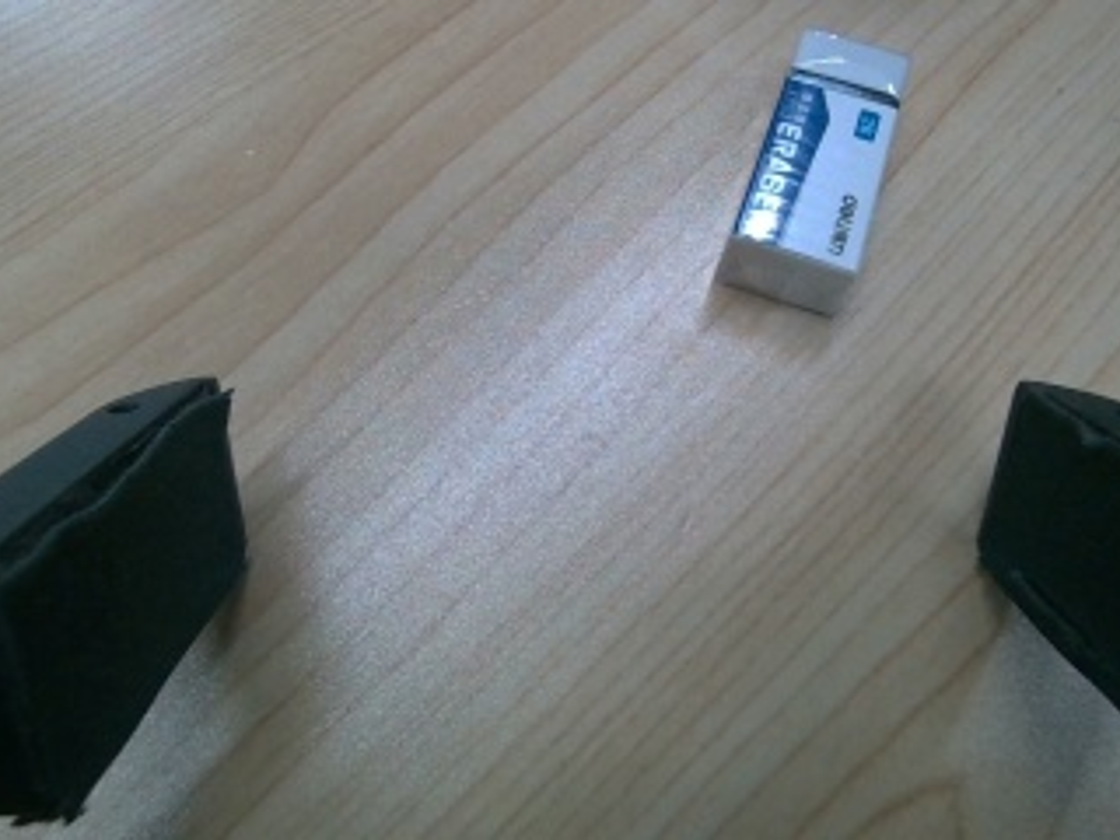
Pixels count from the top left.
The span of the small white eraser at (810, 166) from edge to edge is 1.7cm.
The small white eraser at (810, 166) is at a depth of 10.5cm.
